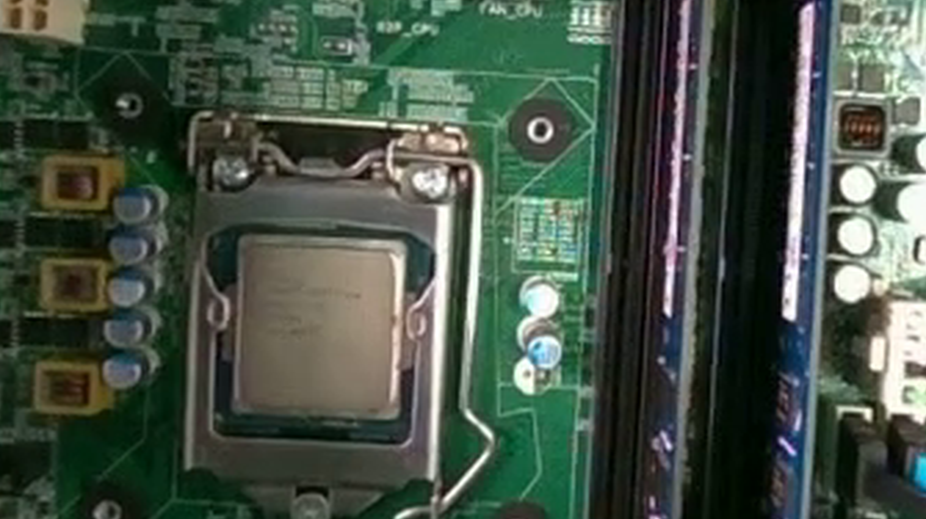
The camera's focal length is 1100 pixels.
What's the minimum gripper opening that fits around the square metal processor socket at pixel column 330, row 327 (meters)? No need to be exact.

~0.03 m.

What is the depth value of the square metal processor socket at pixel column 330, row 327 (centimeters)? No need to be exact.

~20 cm.

